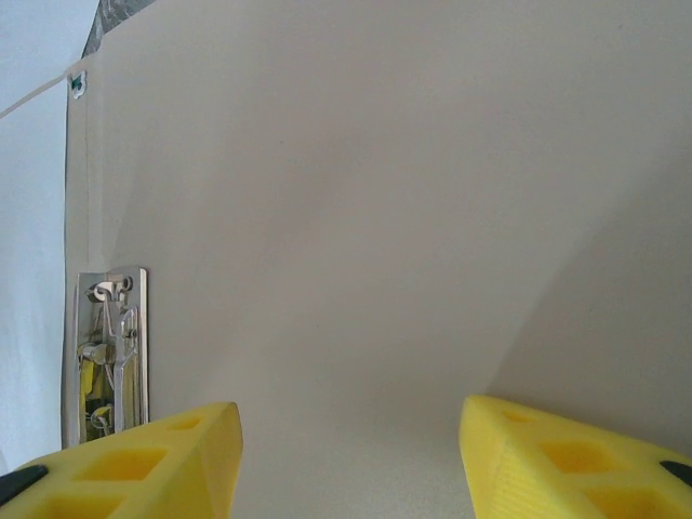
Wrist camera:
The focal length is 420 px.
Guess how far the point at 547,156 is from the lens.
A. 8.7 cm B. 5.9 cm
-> A.
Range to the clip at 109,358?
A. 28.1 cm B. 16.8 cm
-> B.
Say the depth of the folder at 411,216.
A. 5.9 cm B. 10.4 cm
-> B.
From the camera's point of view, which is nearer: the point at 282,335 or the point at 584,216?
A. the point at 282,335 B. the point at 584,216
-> B.
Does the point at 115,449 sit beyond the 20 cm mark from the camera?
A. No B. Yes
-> A.
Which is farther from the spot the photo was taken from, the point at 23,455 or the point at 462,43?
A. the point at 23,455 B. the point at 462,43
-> A.
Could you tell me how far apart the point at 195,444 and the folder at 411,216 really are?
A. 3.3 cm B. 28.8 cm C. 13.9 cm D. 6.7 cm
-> D.
